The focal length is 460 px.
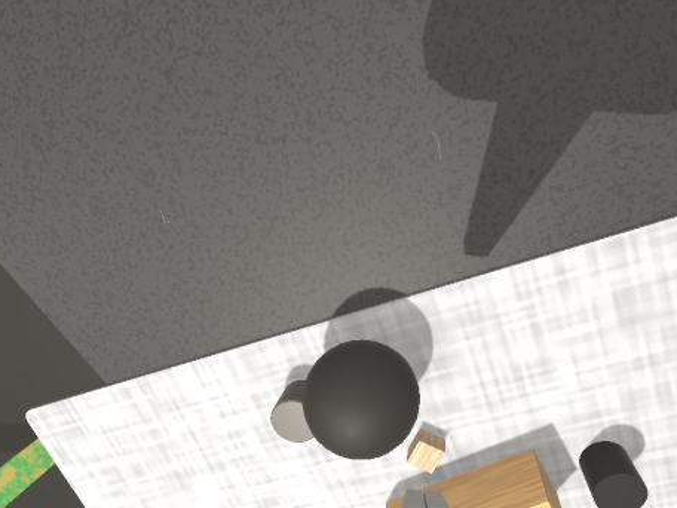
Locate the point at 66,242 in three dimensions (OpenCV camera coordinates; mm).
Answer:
(-171, -6, 314)

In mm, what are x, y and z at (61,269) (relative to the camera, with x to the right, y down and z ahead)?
(-177, 12, 320)

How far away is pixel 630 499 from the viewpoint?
0.243 meters

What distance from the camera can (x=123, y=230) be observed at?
0.303m

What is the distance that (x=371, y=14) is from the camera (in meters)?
0.242

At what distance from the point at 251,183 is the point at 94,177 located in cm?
9.7

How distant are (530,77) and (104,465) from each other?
389mm

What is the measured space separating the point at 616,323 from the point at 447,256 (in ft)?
0.344

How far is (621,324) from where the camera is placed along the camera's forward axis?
0.819 ft

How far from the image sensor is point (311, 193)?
0.272m

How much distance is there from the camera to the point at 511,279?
0.257 metres

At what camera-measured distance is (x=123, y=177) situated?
0.964ft

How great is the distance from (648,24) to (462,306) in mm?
166

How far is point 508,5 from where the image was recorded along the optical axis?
0.748 feet
